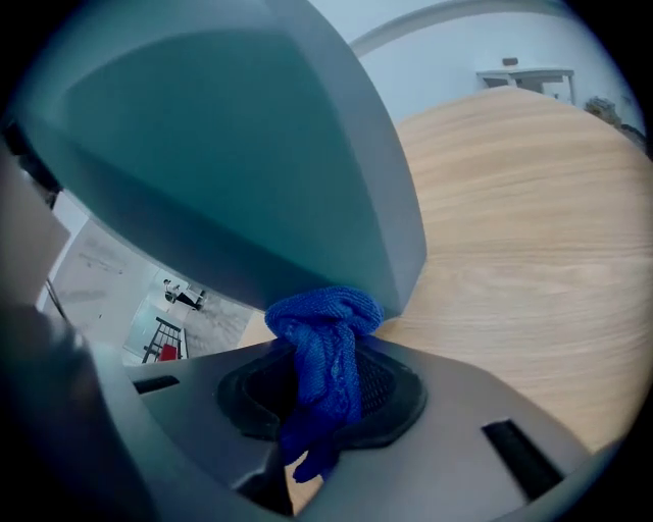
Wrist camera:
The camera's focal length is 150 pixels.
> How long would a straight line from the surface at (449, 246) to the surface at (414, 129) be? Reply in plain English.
A string stretched from the surface at (449, 246) to the surface at (414, 129) would measure 45.8 cm.
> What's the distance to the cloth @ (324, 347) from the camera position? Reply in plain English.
The camera sees the cloth @ (324, 347) at a depth of 7.9 cm.
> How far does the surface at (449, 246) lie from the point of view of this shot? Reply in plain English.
Judging by eye, the surface at (449, 246) is 12.3 cm from the camera.
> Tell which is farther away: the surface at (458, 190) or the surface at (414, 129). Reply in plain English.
Of the surface at (458, 190) and the surface at (414, 129), the one with the larger depth is the surface at (414, 129).
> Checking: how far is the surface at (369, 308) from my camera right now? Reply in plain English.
The scene depth at the surface at (369, 308) is 9.5 cm.
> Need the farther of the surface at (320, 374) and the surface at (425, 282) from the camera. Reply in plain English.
In this photo, of the surface at (320, 374) and the surface at (425, 282), the more distant one is the surface at (425, 282).
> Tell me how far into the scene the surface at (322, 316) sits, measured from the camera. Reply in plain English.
In this image, the depth of the surface at (322, 316) is roughly 9.2 cm.
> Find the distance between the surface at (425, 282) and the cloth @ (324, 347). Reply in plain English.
The surface at (425, 282) and the cloth @ (324, 347) are 10.4 cm apart.
